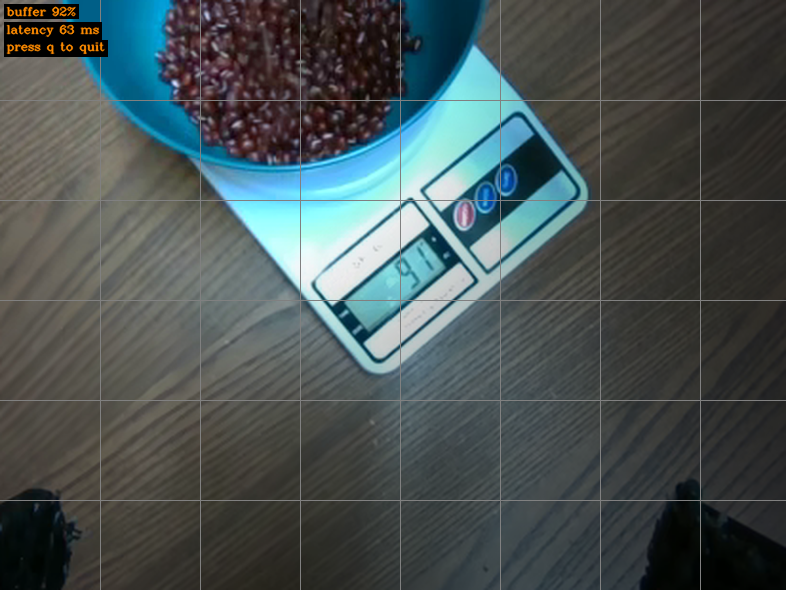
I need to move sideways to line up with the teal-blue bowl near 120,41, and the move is 11 centimetres to the left.
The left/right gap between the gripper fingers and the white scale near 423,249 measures 3 centimetres to the right.
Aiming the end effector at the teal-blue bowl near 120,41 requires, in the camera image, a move up.
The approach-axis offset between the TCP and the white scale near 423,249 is 23 centimetres.
